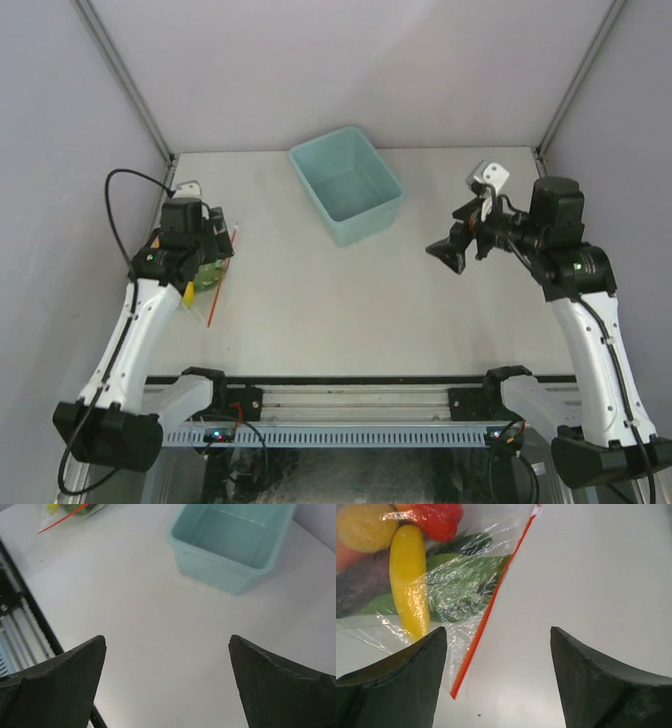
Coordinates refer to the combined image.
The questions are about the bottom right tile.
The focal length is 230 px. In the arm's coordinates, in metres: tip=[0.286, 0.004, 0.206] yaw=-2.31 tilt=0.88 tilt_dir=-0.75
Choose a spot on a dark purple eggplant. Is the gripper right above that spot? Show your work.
Dark purple eggplant: at (352, 586)
Where the gripper would land: (499, 617)
Error right in the picture ≈ -0.162 m
Error up in the picture ≈ 0.040 m
Picture right, in the arm's axes = (cos(yaw), sin(yaw)) = (cos(-2.31), sin(-2.31)) = (-0.674, -0.739)
Picture up, in the arm's axes = (-sin(yaw), cos(yaw)) = (0.739, -0.674)
Move = error right × picture right + error up × picture up = -0.162 × (-0.674, -0.739) + 0.040 × (0.739, -0.674) = (0.139, 0.093) m
New position = tip + move = (0.286, 0.004) + (0.139, 0.093) = (0.425, 0.097) m
Length of the move = √(0.139² + 0.093²) = 0.167 m
Lined up (within 0.02 m)? 0.167 ≥ 0.02, so no
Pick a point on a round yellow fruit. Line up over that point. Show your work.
Round yellow fruit: at (364, 524)
Where the gripper would land: (499, 617)
Error right in the picture ≈ -0.142 m
Error up in the picture ≈ 0.105 m
Picture right, in the arm's axes = (cos(yaw), sin(yaw)) = (cos(-2.31), sin(-2.31)) = (-0.674, -0.739)
Picture up, in the arm's axes = (-sin(yaw), cos(yaw)) = (0.739, -0.674)
Move = error right × picture right + error up × picture up = -0.142 × (-0.674, -0.739) + 0.105 × (0.739, -0.674) = (0.173, 0.034) m
New position = tip + move = (0.286, 0.004) + (0.173, 0.034) = (0.459, 0.038) m
Length of the move = √(0.173² + 0.034²) = 0.176 m
Lined up to begin with (within 0.02 m)? 0.176 ≥ 0.02, so no
